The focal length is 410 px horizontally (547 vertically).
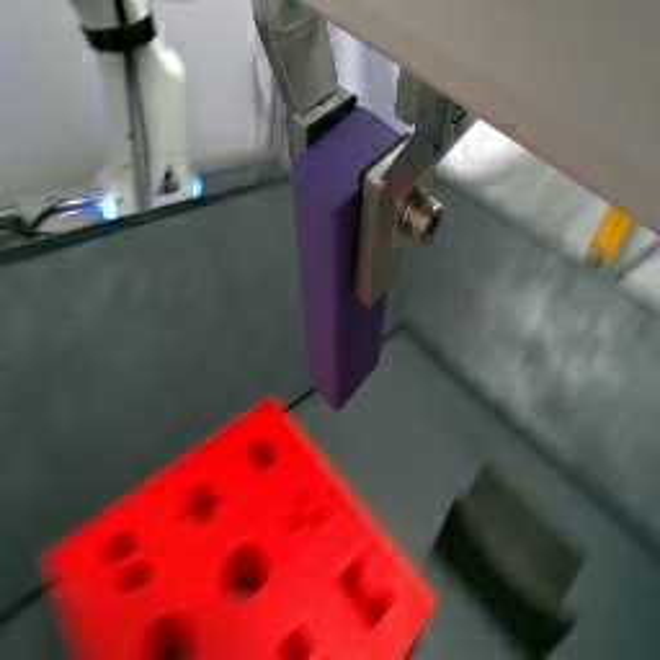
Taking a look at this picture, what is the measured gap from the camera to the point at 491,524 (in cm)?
45.9

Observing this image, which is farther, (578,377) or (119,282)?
(578,377)

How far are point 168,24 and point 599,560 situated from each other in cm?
104.3

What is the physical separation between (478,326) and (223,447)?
0.41 m

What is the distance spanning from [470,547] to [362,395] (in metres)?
0.21

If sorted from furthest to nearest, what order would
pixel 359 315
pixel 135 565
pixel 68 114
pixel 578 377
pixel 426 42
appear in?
1. pixel 68 114
2. pixel 578 377
3. pixel 135 565
4. pixel 359 315
5. pixel 426 42

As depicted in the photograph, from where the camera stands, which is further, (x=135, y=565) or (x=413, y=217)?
(x=135, y=565)

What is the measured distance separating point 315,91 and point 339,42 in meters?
0.90

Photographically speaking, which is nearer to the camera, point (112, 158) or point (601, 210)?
point (112, 158)

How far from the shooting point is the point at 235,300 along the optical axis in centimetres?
48.1

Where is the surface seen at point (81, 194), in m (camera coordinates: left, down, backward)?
(0.456, -0.196, -0.756)

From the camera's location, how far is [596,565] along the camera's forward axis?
1.499 feet

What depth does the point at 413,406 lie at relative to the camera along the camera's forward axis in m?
0.57

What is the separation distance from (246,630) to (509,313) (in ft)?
1.62

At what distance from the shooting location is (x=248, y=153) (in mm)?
1106

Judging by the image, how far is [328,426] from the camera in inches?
20.38

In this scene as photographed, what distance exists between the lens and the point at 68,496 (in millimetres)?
364

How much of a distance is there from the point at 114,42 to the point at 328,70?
0.47m

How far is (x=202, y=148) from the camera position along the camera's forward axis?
101.5 cm

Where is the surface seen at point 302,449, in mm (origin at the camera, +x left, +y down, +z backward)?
(20, 92, -425)

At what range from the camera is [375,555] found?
365 millimetres

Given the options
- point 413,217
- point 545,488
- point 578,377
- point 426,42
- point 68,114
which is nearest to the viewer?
point 426,42

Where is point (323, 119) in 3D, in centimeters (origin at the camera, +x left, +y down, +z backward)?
(0.0, -4.8, -12.1)
